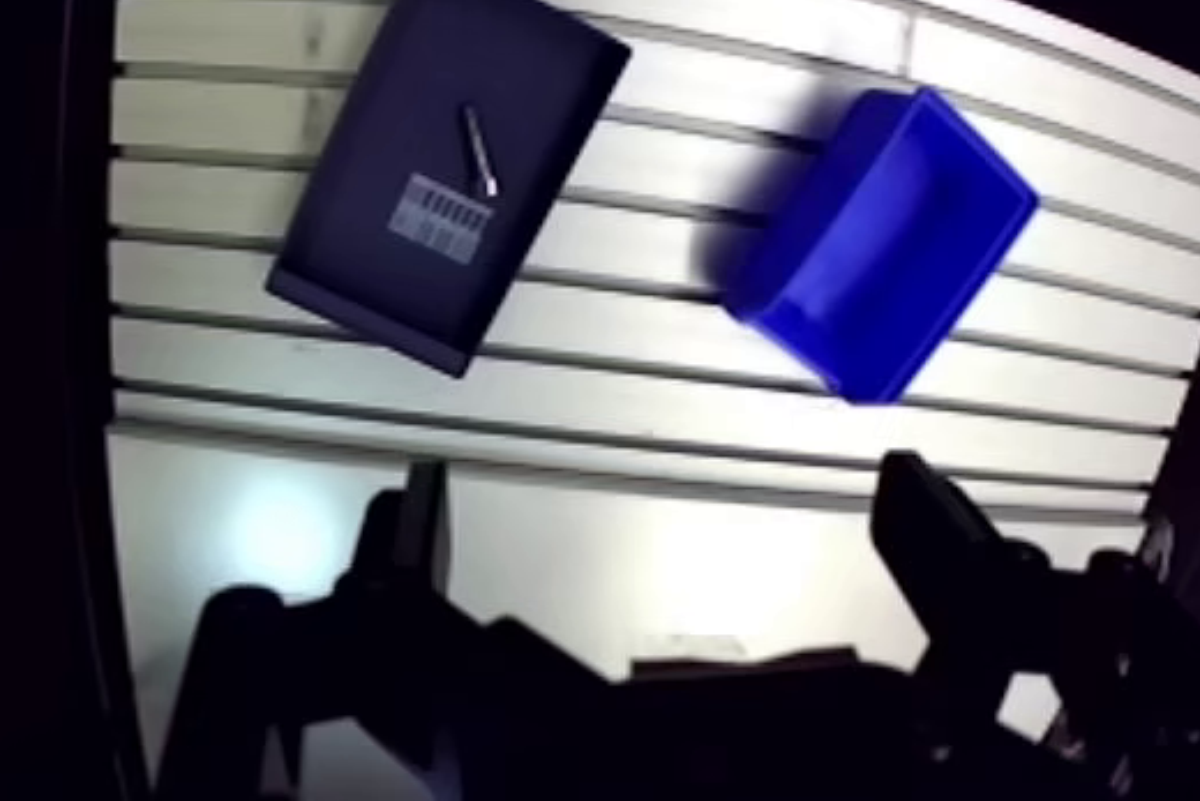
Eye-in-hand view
Any white label in view?
Answer:
Yes.
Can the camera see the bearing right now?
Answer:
No.
At which pixel can you see the blue bin, and how far away, in mm? (Use "skip" if it's out of view.)
Answer:
x=896, y=222, 508mm
